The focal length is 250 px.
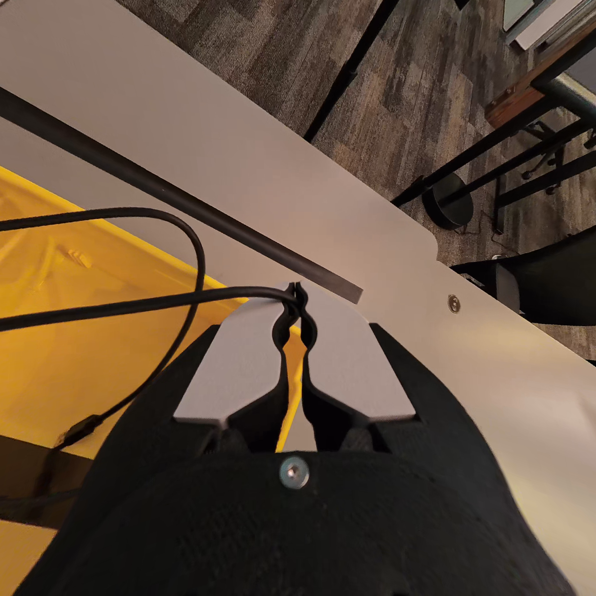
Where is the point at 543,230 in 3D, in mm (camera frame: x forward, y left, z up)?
(2138, -2099, 580)

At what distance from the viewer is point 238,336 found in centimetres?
9.1

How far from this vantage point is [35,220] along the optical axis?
11.5 cm

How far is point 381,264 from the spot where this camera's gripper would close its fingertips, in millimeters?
249

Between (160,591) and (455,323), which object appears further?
(455,323)

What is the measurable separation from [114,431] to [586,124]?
1.752 m

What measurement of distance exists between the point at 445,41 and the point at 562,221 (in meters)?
1.887

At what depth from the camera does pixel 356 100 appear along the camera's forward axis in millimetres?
1463

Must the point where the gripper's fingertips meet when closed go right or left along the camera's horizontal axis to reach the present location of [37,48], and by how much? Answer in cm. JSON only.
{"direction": "left", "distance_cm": 23.5}

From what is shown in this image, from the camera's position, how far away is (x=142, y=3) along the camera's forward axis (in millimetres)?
1029

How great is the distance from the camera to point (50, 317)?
0.084m

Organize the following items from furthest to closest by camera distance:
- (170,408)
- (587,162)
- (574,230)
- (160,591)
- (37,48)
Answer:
(574,230) > (587,162) > (37,48) > (170,408) > (160,591)

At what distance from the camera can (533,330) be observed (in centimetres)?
55.5

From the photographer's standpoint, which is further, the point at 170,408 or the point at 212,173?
the point at 212,173

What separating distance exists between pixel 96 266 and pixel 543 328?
2.578 metres

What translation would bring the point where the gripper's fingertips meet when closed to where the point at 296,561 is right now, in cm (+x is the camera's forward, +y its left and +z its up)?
(-10.6, -0.1, -4.8)

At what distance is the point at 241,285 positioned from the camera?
27.1 cm

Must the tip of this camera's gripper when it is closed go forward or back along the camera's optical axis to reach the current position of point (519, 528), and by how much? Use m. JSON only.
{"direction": "back", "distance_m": 0.099}

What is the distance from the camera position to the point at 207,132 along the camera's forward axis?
282mm

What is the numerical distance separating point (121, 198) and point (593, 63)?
1.907 feet

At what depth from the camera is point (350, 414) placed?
0.214ft

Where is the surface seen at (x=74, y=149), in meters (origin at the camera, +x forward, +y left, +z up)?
(0.226, 0.202, 0.134)

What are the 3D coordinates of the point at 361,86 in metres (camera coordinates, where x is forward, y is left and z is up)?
(1.501, -0.381, 1.272)

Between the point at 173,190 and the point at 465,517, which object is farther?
the point at 173,190

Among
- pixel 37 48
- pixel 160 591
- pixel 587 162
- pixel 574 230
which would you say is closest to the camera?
pixel 160 591

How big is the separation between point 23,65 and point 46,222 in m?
0.234

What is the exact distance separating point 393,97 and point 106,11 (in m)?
1.866
